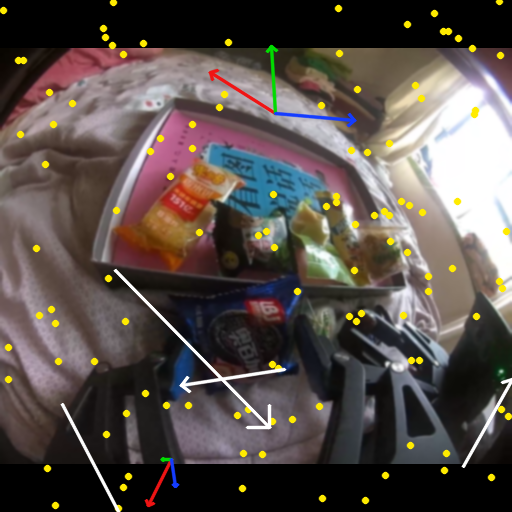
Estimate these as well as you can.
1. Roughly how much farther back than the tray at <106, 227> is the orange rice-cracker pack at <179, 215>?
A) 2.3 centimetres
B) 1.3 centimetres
A
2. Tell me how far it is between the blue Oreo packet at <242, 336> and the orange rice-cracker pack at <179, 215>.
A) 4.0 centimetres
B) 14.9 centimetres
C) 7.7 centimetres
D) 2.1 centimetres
C
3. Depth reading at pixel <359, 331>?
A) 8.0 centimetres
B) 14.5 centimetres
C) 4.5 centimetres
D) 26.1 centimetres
B
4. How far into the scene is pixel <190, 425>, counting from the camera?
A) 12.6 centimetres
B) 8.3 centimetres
B
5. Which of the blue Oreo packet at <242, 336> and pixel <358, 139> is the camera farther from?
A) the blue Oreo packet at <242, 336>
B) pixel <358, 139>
B
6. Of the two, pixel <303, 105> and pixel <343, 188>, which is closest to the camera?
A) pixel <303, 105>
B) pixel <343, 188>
B
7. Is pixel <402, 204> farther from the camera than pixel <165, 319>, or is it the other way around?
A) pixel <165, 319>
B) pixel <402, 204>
B
